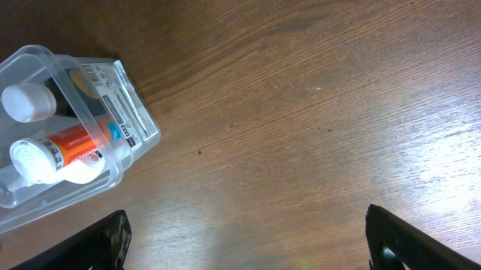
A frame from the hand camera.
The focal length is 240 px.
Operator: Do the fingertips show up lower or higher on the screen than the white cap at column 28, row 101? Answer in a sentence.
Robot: In the photo, the fingertips appear lower than the white cap at column 28, row 101.
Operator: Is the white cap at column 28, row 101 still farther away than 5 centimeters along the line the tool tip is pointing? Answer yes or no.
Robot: Yes.
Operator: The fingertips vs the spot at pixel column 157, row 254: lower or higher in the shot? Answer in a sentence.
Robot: The fingertips are higher in the shot.
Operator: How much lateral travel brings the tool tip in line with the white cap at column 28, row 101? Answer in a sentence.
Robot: In the left-right direction, the white cap at column 28, row 101 is displaced from the claw by 16.5 centimeters to the left.
